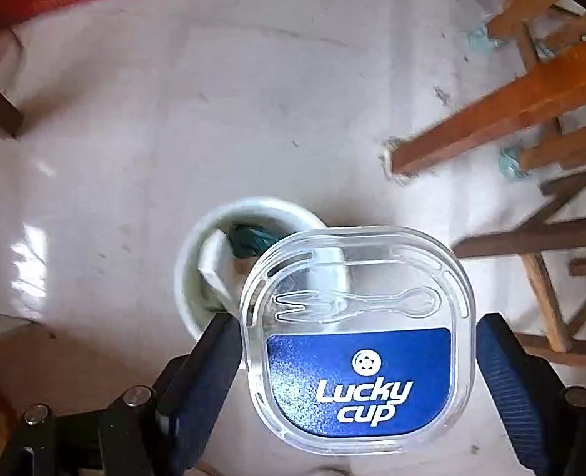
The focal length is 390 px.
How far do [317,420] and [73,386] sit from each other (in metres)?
0.550

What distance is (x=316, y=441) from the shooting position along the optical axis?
0.348 ft

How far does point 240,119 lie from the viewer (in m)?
0.584

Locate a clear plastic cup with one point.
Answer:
(357,340)

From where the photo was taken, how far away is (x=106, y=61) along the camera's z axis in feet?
1.767

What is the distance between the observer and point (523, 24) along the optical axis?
57.1cm

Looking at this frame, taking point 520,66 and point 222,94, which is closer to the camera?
point 222,94

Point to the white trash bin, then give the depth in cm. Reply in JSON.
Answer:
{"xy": [210, 243], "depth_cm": 40.5}

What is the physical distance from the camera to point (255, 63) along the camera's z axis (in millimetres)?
596

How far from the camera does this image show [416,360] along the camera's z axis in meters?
0.105

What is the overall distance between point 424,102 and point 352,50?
169mm

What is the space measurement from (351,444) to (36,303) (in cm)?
56.9

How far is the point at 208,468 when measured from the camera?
1.721ft

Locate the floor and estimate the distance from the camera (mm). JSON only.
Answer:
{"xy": [247, 87], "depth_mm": 590}

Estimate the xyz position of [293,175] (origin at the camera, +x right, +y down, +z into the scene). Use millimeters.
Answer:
(1, -97, 597)

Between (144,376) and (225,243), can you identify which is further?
(144,376)

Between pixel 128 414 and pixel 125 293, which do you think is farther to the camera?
pixel 125 293

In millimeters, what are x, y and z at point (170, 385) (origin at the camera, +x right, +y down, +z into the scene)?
(-29, 33, 80)

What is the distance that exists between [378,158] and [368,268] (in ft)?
1.802

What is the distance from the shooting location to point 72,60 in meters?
0.524
